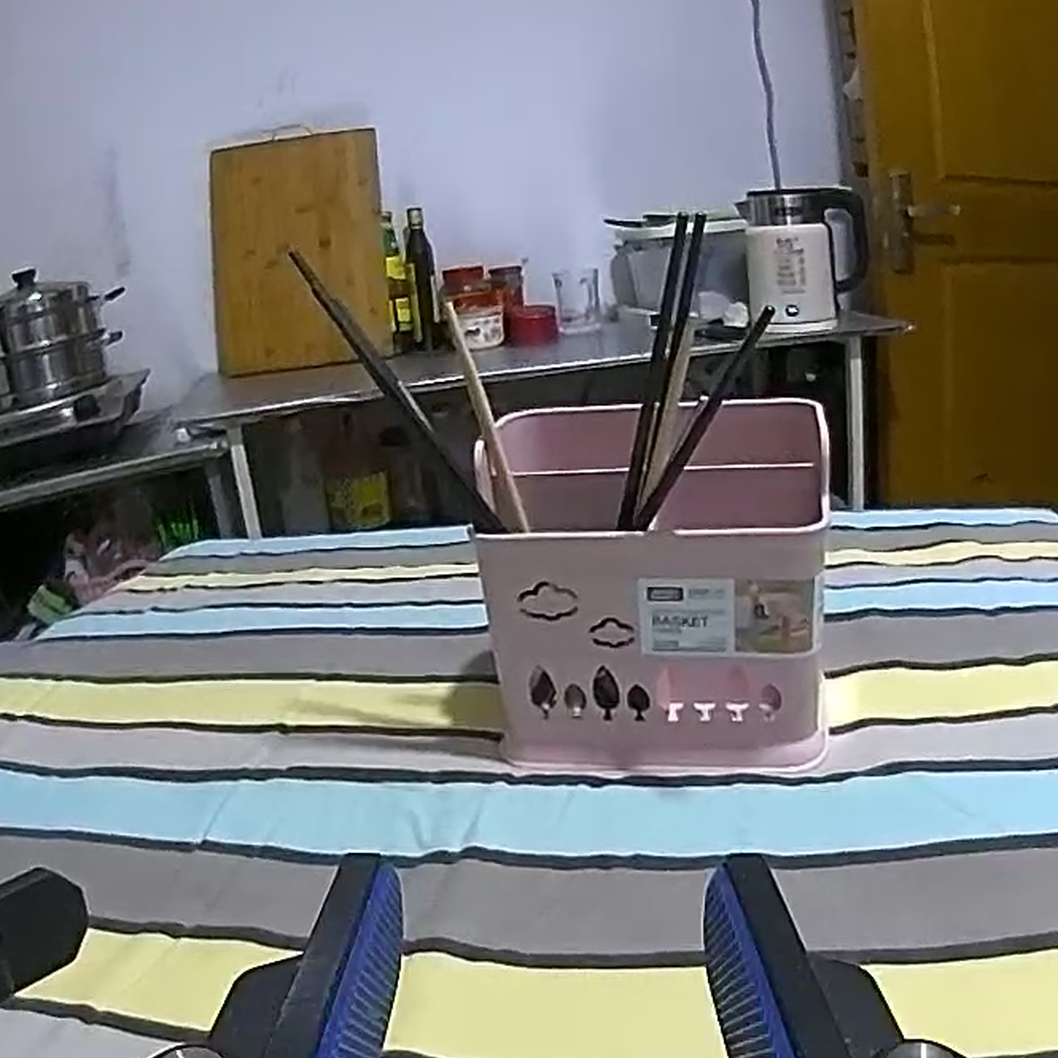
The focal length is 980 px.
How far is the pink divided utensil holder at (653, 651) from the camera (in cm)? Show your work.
Physical span ≈ 13.9 cm
Opposite edges: (486, 597), (822, 582)
Span in pixels = √((822 - 486)² + (597 - 582)²) = 336 px
Depth = focal length × physical span / span in pixels = 980 × 13.9 / 336 = 40.5 cm
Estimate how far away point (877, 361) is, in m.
1.678
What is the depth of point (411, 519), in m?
1.805
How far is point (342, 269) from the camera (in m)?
1.665
